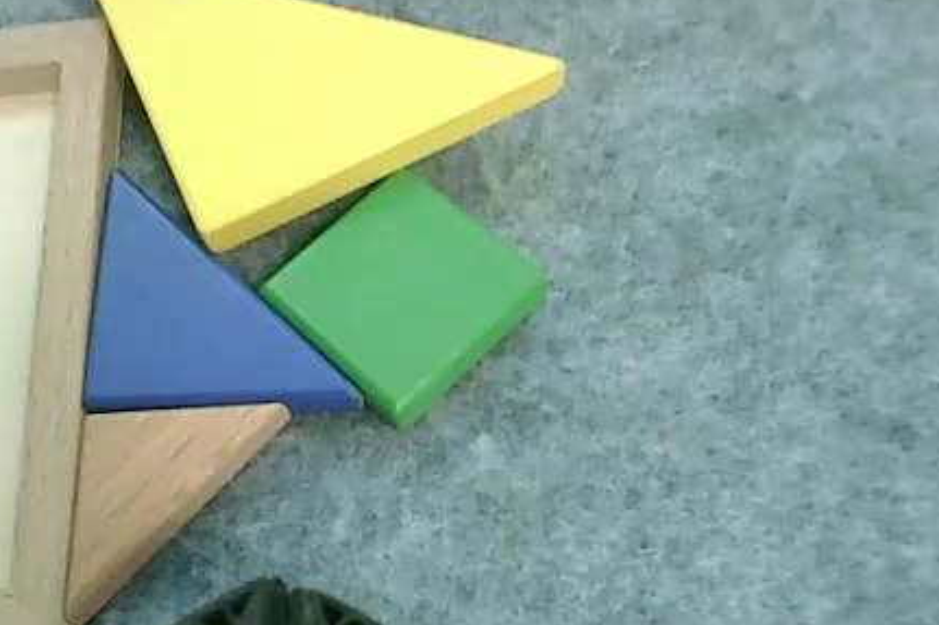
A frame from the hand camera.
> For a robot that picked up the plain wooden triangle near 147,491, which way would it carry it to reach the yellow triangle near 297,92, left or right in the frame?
Right
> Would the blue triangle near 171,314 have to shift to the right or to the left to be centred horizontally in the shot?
Right
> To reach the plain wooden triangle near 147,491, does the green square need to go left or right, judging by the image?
Left
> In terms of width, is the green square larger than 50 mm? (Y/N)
N
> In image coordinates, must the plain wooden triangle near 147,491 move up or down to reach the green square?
Up
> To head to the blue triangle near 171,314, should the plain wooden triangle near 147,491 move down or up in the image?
Up
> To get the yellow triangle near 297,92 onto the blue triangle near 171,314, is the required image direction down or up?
Down
